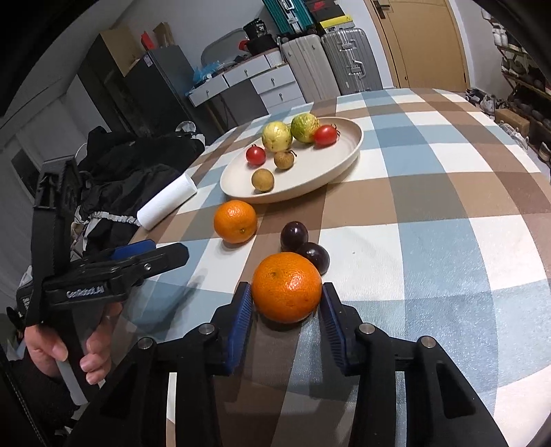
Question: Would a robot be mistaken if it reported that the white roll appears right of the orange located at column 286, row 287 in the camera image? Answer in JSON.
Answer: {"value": "yes"}

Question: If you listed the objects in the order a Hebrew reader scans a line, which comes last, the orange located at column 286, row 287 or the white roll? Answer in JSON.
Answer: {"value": "the white roll"}

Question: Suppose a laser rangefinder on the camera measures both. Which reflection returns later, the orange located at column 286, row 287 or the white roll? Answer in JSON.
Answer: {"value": "the white roll"}

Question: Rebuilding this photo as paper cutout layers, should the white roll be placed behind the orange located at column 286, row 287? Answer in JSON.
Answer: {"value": "yes"}

